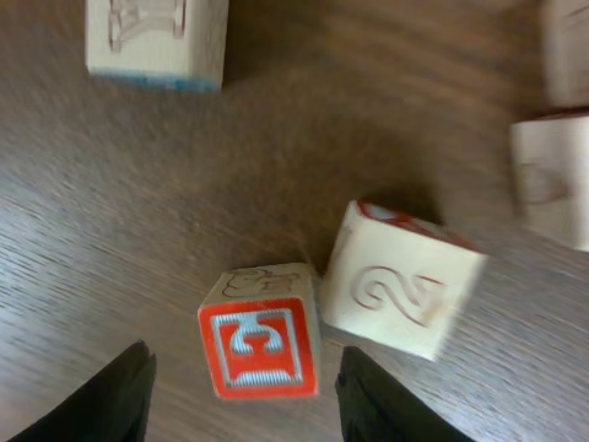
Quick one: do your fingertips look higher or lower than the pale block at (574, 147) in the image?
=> In the image, the fingertips appear lower than the pale block at (574, 147).
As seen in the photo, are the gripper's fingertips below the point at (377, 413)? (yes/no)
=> No.
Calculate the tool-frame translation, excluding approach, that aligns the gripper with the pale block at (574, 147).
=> Move 7.3 centimeters right and 5.0 centimeters up.
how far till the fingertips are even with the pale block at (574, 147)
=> 1.4 centimeters along the approach axis.
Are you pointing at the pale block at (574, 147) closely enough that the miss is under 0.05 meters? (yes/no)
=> no
